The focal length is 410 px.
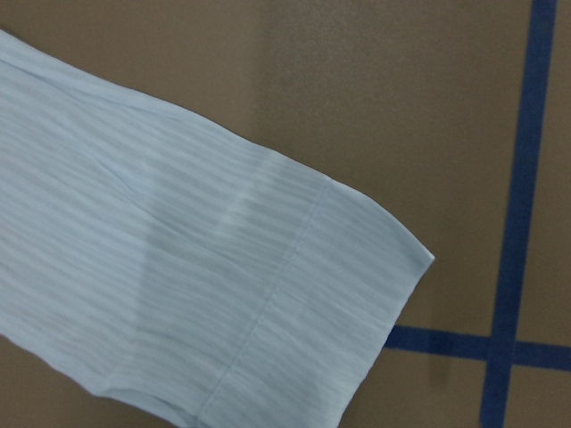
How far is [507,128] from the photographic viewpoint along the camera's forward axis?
16.5 centimetres

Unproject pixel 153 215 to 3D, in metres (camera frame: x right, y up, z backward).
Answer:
(-0.055, -0.001, -0.170)

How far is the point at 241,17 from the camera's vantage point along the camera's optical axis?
0.170m

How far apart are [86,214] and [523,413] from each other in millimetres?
195

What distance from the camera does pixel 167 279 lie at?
0.557 ft

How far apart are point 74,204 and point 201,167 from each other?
56 mm

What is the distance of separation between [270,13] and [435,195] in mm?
100

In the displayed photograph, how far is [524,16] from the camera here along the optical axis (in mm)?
165

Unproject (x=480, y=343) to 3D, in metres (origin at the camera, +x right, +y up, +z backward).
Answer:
(0.078, -0.053, -0.165)

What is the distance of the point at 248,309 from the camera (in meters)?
0.168

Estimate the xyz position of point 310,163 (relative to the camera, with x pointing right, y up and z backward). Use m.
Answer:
(0.010, 0.020, -0.168)

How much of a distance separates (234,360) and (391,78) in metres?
0.132

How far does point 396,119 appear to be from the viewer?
16.7 cm

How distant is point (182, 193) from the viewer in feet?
0.558

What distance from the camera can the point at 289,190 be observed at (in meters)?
0.168

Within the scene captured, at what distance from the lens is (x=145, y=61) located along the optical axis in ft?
0.563

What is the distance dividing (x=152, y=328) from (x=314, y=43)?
13.5cm

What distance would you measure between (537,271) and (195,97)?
0.155 m
